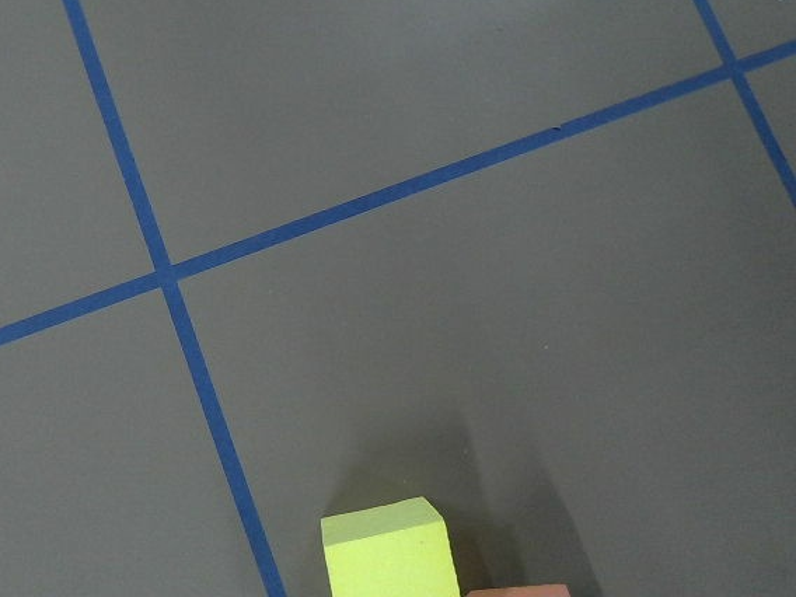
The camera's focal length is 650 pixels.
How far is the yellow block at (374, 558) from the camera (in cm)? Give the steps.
Actual span ≈ 5.6 cm
Edges: (328, 568), (449, 544)
Span in pixels = √((449 − 328)² + (568 − 544)²) = 123 px
Depth = focal length × actual span ÷ span in pixels = 650 × 5.6 ÷ 123 = 29.6 cm
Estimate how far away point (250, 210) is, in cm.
37.1
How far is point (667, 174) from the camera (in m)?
0.395
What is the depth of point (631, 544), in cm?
36.9
